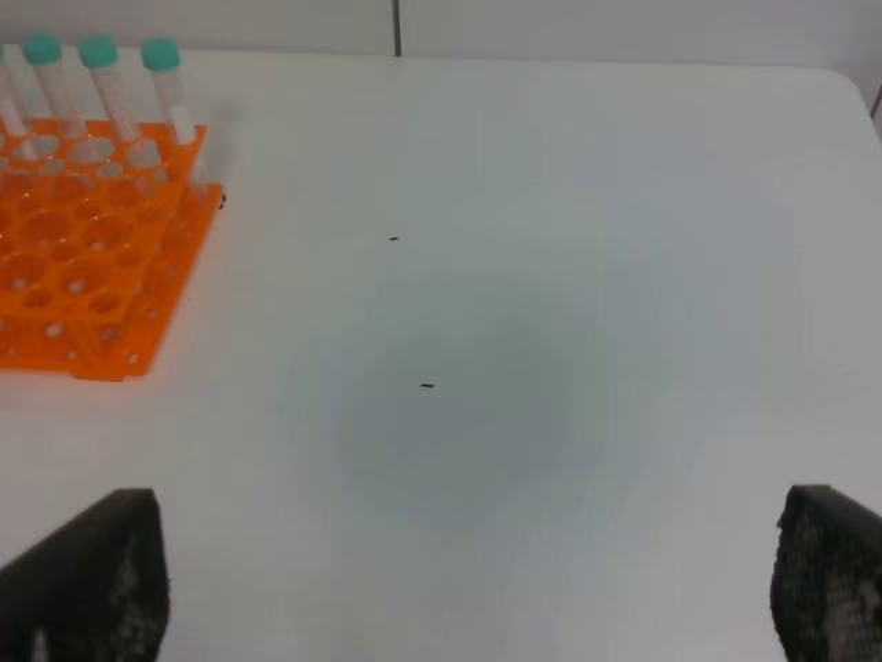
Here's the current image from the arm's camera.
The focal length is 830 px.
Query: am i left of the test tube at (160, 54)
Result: no
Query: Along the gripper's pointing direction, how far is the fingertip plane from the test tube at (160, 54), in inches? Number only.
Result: 15.8
